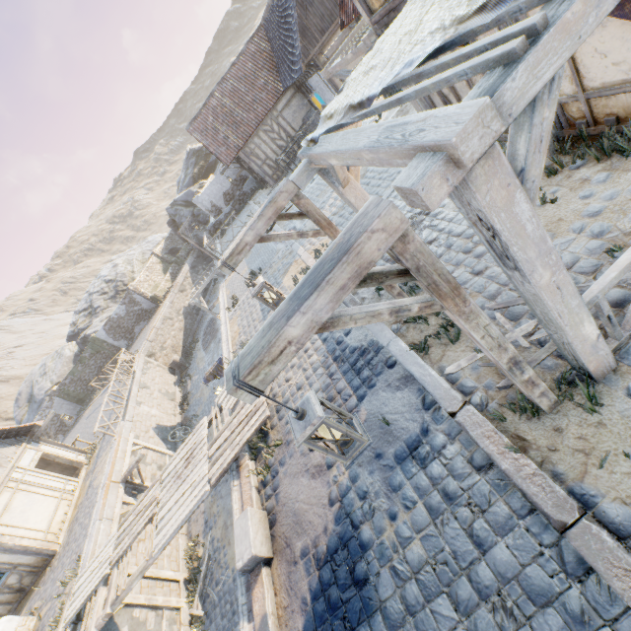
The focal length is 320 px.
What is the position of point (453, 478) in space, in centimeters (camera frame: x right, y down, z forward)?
(157, 186, 360)

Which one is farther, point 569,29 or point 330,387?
point 330,387

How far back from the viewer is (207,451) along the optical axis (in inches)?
302

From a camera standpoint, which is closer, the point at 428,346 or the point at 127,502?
the point at 428,346

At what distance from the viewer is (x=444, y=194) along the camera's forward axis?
1.76 metres

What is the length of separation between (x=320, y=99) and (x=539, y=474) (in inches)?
406

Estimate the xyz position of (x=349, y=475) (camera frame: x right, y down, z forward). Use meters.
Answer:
(0.50, 2.35, 4.63)

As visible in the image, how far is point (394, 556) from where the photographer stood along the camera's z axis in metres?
3.61

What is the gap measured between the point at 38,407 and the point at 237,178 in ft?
97.7

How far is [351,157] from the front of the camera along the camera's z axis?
2.80m

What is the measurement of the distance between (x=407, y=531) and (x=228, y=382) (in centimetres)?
309

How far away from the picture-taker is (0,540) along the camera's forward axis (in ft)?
39.0

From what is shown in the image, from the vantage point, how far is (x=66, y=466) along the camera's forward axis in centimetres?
1741

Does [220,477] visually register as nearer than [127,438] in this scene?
Yes

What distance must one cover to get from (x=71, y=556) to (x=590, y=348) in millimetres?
16418

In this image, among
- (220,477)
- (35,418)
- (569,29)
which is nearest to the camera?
(569,29)

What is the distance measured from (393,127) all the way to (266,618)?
5812 mm

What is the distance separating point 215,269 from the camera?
849 inches

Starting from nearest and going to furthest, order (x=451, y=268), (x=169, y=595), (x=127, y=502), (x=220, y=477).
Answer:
(x=451, y=268), (x=220, y=477), (x=169, y=595), (x=127, y=502)

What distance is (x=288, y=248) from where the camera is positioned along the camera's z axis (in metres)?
12.1

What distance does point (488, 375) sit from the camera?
12.9ft

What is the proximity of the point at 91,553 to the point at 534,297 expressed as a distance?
545 inches

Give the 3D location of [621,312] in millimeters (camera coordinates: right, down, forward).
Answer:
(3184, -36, 3281)
